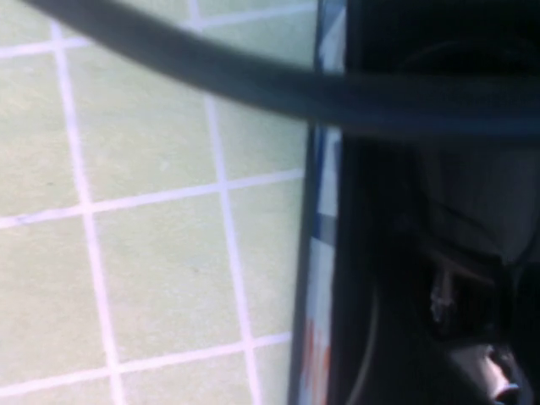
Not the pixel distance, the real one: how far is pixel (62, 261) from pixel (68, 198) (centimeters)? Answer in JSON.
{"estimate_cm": 1.8}
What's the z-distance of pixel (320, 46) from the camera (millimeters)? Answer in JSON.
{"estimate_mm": 149}
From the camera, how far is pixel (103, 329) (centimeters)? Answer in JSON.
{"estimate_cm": 14.7}
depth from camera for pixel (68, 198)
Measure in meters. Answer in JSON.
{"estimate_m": 0.146}
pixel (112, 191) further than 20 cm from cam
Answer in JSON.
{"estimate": false}
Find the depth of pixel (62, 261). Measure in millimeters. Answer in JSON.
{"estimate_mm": 146}
